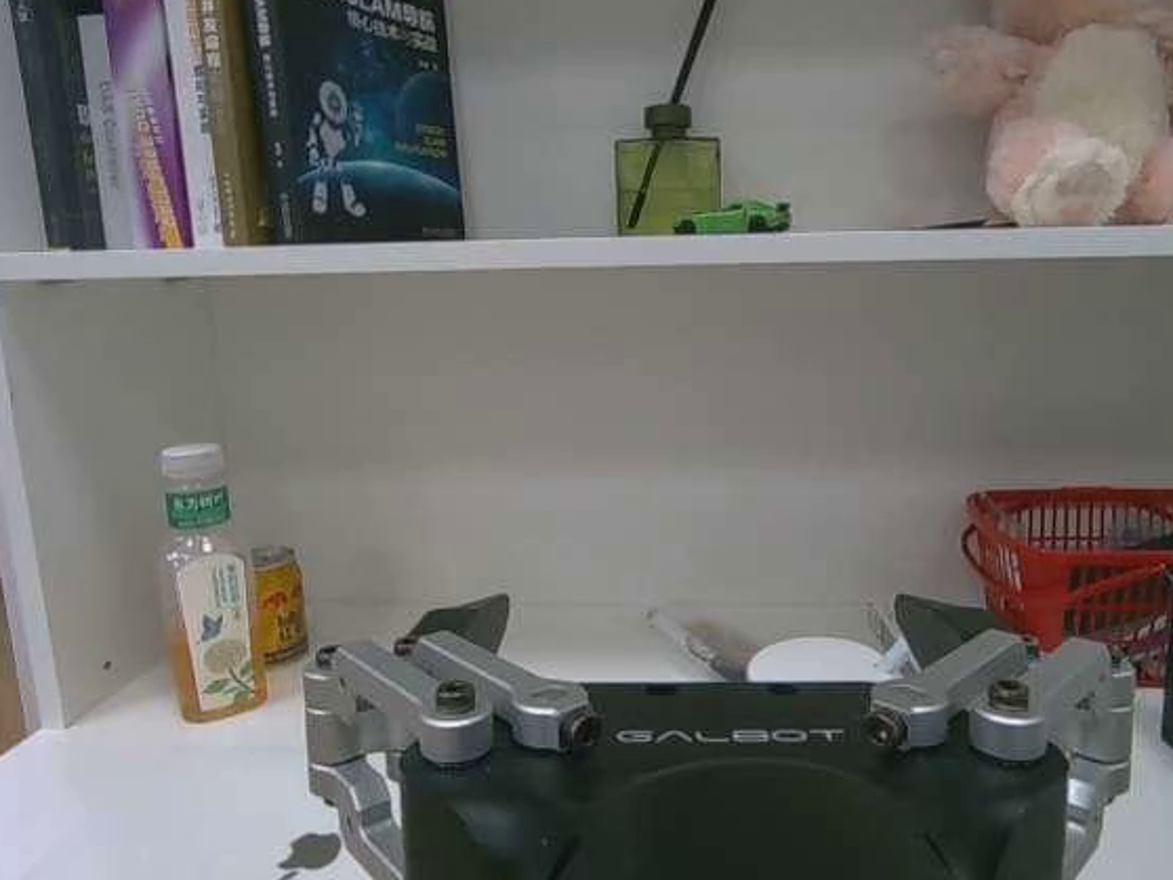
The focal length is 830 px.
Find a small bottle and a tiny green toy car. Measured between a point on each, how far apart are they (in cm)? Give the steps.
Small bottle: pixel (207, 582), depth ≈ 59.6 cm
Tiny green toy car: pixel (745, 219), depth ≈ 53.4 cm
Difference in the image plane ≈ 45.6 cm
Depth difference = 59.6 - 53.4 = 6.2 cm
Total distance = √(difference in the image plane² + depth difference²) = √(45.6² + 6.2²) = 46.0 cm
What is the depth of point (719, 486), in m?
0.790
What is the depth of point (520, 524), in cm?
80.9
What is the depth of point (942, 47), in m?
0.619
